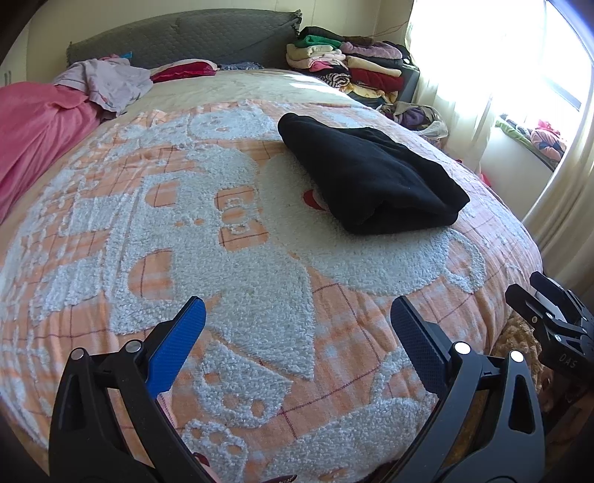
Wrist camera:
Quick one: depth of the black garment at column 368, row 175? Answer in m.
~0.206 m
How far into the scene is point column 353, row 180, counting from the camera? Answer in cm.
~20.7 cm
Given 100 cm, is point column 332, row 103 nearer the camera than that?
yes
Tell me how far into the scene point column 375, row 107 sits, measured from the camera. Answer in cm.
~154.4 cm
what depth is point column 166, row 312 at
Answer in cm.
~14.5 cm
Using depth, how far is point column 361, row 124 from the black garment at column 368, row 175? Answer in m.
~0.434 m
